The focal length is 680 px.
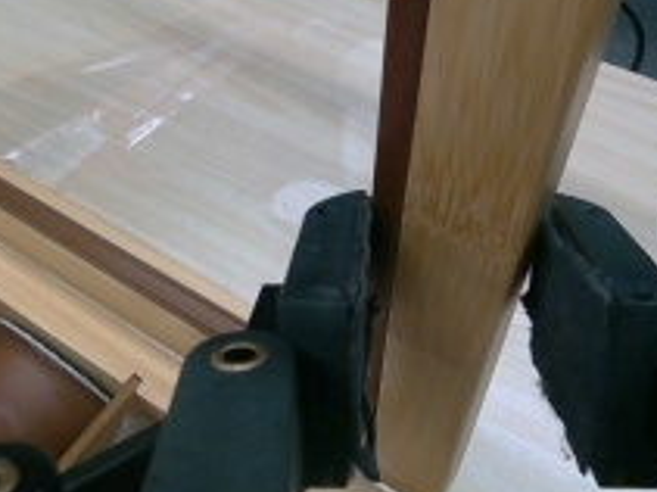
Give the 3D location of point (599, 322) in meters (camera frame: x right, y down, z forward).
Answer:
(0.029, 0.008, 0.071)

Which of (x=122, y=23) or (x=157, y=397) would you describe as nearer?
(x=157, y=397)

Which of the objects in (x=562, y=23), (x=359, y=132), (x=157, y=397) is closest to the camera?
(x=562, y=23)

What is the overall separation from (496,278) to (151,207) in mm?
247

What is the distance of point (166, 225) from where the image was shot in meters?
0.299

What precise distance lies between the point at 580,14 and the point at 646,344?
35 millimetres

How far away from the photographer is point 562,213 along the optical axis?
8.9cm

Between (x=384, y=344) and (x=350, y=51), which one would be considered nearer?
(x=384, y=344)

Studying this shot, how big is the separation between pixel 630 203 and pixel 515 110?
0.833ft

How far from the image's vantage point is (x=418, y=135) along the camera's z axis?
71 mm

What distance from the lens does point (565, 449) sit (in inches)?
9.15

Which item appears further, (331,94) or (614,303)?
(331,94)

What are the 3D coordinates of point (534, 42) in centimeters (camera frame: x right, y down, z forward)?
(1.9, -1.9, 6.0)

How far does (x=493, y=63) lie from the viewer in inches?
2.45

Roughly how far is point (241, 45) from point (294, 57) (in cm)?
3.1

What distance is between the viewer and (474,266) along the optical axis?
8.0cm

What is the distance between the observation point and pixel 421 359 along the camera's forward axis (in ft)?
0.318

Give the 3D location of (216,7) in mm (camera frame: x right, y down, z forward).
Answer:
(-63, -137, 386)

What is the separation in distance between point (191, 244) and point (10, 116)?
0.419 feet

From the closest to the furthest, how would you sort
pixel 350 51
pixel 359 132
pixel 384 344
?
pixel 384 344 < pixel 359 132 < pixel 350 51

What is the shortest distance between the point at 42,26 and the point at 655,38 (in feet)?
4.085

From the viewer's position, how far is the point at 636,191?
0.293m

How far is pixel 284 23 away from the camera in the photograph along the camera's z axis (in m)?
0.374
